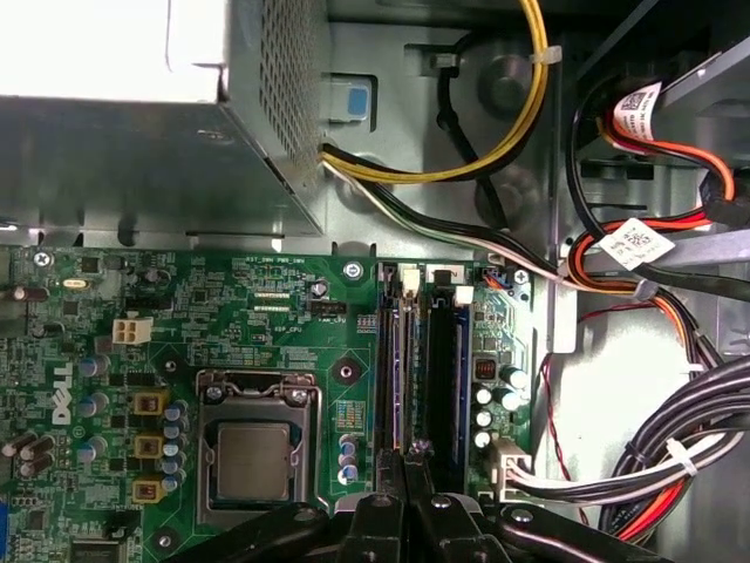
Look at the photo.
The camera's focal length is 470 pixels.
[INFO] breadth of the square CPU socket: 3.0 centimeters
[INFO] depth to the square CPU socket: 19.3 centimeters
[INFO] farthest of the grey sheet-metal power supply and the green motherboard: The green motherboard
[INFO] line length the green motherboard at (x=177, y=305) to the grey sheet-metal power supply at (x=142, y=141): 13.6 centimeters
